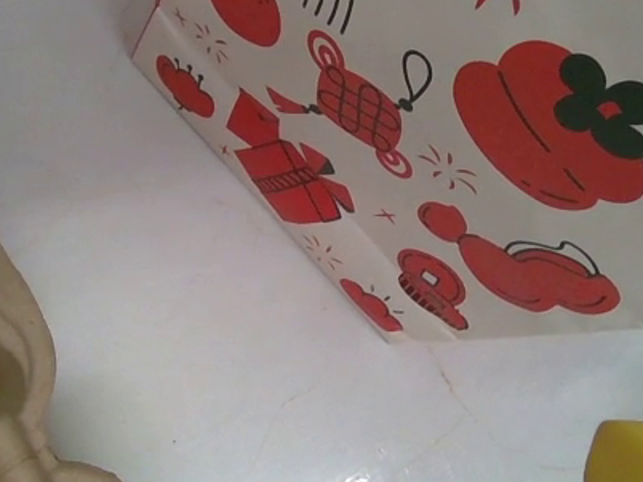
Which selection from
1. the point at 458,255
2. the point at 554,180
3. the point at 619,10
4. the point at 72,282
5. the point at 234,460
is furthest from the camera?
the point at 234,460

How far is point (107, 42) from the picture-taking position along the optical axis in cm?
30.7

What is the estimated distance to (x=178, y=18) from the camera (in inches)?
10.00

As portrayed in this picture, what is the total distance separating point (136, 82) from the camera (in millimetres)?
311

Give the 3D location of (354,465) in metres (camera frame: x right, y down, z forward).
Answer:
(0.016, 0.116, 0.332)

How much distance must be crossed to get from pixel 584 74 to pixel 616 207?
0.140 ft

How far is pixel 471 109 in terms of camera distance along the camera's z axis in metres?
0.194

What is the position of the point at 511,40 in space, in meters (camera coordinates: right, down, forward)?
(0.050, -0.053, 0.170)

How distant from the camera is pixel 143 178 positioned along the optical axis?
0.303 meters

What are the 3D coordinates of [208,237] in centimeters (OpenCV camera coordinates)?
(-5.7, -0.2, 31.5)

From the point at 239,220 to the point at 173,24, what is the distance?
10.6 centimetres

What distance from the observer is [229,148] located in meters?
0.312

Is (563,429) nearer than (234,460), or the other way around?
(234,460)

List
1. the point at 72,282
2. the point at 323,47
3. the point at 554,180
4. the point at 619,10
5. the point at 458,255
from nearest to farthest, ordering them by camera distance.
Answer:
the point at 619,10
the point at 554,180
the point at 323,47
the point at 458,255
the point at 72,282

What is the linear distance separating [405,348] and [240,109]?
0.167 meters

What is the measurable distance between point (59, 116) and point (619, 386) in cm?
39.2

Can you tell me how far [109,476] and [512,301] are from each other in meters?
0.163

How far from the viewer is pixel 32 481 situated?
8.20 inches

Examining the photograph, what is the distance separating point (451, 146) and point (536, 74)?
0.146ft

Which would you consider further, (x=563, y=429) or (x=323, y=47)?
(x=563, y=429)

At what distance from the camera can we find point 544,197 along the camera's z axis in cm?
20.0

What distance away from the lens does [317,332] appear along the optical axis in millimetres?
336
